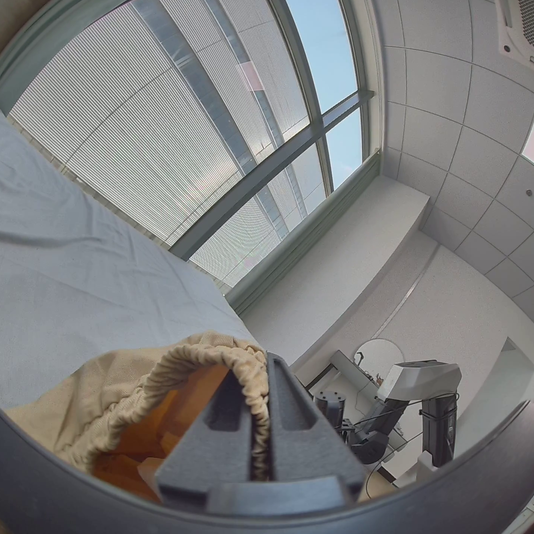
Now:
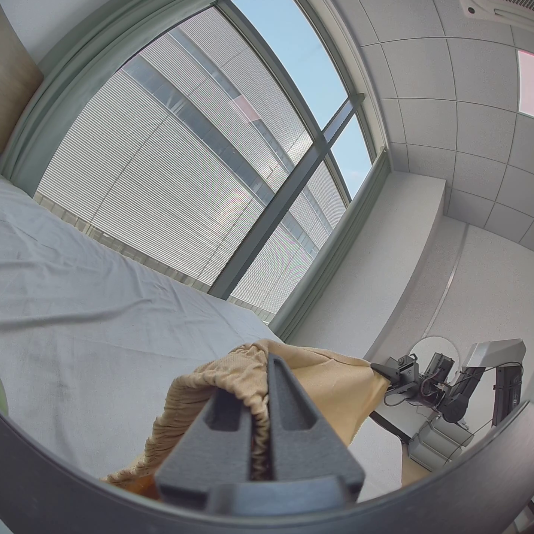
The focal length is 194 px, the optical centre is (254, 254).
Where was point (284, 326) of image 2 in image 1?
[240, 300]
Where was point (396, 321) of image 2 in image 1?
[349, 318]
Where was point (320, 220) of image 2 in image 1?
[297, 203]
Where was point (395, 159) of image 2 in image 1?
[386, 164]
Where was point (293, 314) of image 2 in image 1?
[252, 290]
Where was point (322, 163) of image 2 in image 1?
[313, 147]
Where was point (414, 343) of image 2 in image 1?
[363, 342]
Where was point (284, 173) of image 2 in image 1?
[272, 150]
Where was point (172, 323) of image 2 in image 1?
[118, 269]
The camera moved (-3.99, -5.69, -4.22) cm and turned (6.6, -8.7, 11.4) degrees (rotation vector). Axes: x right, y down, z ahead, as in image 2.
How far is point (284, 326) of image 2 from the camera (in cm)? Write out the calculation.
In image 1: (240, 300)
Lens distortion: small
Without the rotation = (240, 300) rotated by (-6.6, 8.7, -11.4) degrees = (281, 323)
Disparity in x = 281 − 284 = -3 px, too small to triangulate
Depth by eye ≈ 190.4 cm
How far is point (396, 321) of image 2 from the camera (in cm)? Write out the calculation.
In image 1: (349, 318)
Lens distortion: too large to triangulate
Depth by eye ≈ 215.3 cm
